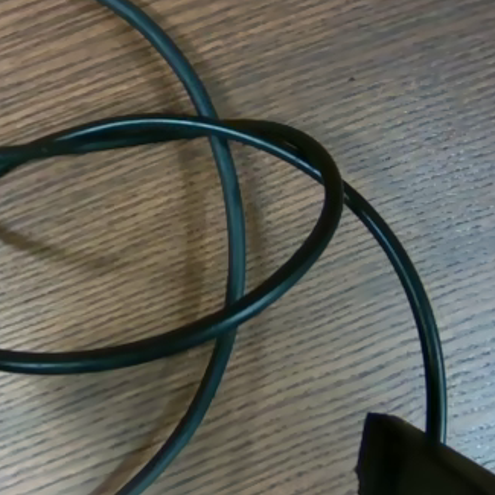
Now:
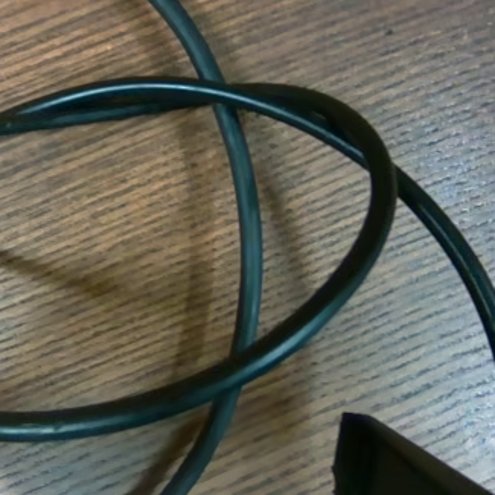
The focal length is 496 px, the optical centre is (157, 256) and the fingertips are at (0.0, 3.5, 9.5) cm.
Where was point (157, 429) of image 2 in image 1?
[159, 398]
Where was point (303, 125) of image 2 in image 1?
[278, 153]
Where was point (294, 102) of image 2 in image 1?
[271, 135]
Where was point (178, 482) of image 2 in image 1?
[175, 440]
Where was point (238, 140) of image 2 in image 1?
[227, 164]
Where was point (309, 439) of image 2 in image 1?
[282, 409]
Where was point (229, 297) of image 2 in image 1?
[218, 291]
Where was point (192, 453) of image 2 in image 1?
[186, 416]
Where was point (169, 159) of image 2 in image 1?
[172, 178]
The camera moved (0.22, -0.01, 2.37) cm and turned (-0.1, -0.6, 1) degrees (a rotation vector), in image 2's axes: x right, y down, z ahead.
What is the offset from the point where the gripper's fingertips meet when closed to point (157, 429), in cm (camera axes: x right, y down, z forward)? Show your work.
Match in image 1: (159, 398)
Lens distortion: small
Without the rotation = (159, 398) rotated by (0.1, 0.6, -1) degrees = (167, 397)
Shift in y = 397 − 429 = -32 px
Pixels from centre = 397 − 256 = 141 px
Depth = (focal length × move down − pixels from centre × move ahead) / shift = (496 × (-0.01) − 141 × 2.37) / (-32) = (-4.96 − 334.17) / (-32) = -339.13 / (-32) = 10.6 cm
Right of the camera = (x − centre x) × depth / focal length = (157 − 157) × 10.6 / 496 = 0.0 cm
Down from the camera = (y − centre y) × depth / focal length = (429 − 256) × 10.6 / 496 = 3.7 cm
From the fingertips = (right, down, depth) − fingertips = (0.0, 3.7, 10.6) − (0.0, 3.5, 9.5) = (0.0, 0.2, 1.1) cm
Between the fingers? maybe
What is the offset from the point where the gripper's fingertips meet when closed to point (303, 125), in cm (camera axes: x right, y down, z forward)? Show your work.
Match in image 1: (278, 153)
Lens distortion: small
Without the rotation = (278, 153) rotated by (0.1, 0.6, -1) degrees = (282, 150)
Shift in y = 150 − 125 = 25 px
Pixels from centre = 150 − 256 = -106 px
Depth = (focal length × move down − pixels from centre × move ahead) / shift = (496 × (-0.01) − (-106) × 2.37) / 25 = (-4.96 − (-251.22)) / 25 = 246.26 / 25 = 9.9 cm
Right of the camera = (x − centre x) × depth / focal length = (303 − 157) × 9.9 / 496 = 2.9 cm
Down from the camera = (y − centre y) × depth / focal length = (125 − 256) × 9.9 / 496 = -2.6 cm
From the fingertips = (right, down, depth) − fingertips = (2.9, -2.6, 9.9) − (0.0, 3.5, 9.5) = (2.9, -6.1, 0.4) cm
Between the fingers? no
